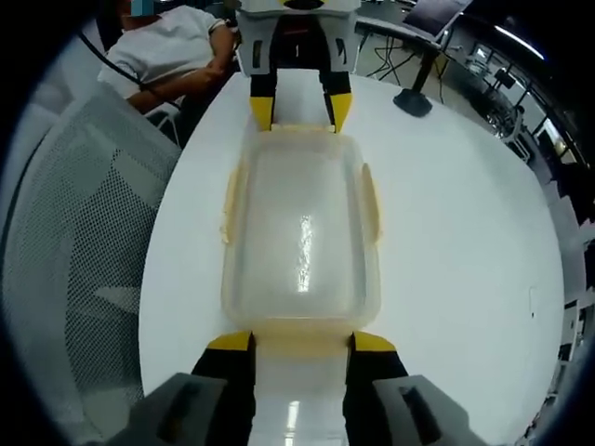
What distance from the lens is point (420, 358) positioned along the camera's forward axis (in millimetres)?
127

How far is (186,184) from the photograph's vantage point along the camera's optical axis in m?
0.183

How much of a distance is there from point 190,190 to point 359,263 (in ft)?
0.588

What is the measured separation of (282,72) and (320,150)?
0.261m

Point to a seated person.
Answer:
(172, 46)

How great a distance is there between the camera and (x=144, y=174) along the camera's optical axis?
16.9cm

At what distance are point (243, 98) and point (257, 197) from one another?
20.3 centimetres

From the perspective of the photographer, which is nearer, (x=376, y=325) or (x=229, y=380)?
(x=229, y=380)

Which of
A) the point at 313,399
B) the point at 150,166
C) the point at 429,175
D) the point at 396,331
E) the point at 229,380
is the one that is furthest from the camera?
the point at 429,175

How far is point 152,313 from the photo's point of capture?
0.134 m

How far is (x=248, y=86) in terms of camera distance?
262 mm

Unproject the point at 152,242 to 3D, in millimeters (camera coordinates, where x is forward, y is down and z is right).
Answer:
(159, 7, -150)

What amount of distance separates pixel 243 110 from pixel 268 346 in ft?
0.942

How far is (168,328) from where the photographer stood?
131 mm

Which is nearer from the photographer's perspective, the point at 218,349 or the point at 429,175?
the point at 218,349

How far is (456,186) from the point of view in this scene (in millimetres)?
198

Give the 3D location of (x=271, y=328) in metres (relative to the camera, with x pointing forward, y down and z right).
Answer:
(0.119, 0.062, -0.018)

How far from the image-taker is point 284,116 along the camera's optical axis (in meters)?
0.225
